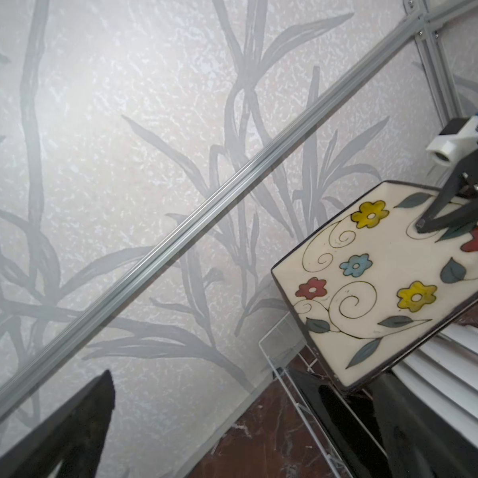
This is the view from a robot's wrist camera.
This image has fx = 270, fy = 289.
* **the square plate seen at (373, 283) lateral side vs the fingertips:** right
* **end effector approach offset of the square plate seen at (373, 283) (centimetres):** 17
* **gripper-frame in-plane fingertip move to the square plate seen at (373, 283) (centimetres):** 14 right / 8 down
